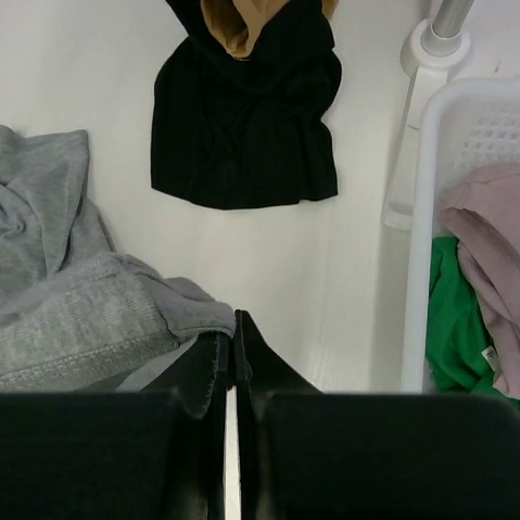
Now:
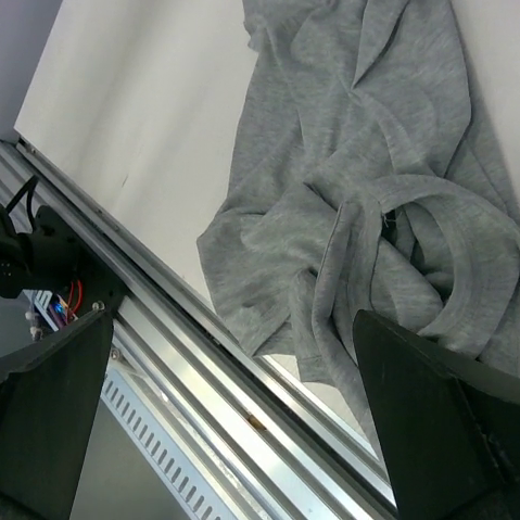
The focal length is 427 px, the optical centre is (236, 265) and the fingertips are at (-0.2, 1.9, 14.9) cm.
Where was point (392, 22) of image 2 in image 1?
[64, 242]
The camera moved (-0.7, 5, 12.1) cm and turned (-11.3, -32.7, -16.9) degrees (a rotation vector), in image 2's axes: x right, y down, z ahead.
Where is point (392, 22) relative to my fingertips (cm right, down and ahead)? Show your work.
Match in image 1: (64, 242)
Lens distortion: small
Corrected for the turn = (64, 242) rotated by (11.3, 32.7, 16.9) degrees = (340, 145)
Shift in y = 145 - 22 = 123 px
Pixels from centre = 145 - 265 = -120 px
Depth = (focal length * move down - pixels from centre * move ahead) / shift = (427 * 5 - (-120) * 12.1) / 123 = (2135 - (-1452)) / 123 = 3587 / 123 = 29.2 cm
Right of the camera: about 10.8 cm
Down from the camera: about -16.9 cm
From the fingertips = (right, down, depth) - fingertips = (10.8, -16.9, 29.2) - (-0.2, 1.9, 14.9) = (11.0, -18.8, 14.3) cm
Between the fingers? no
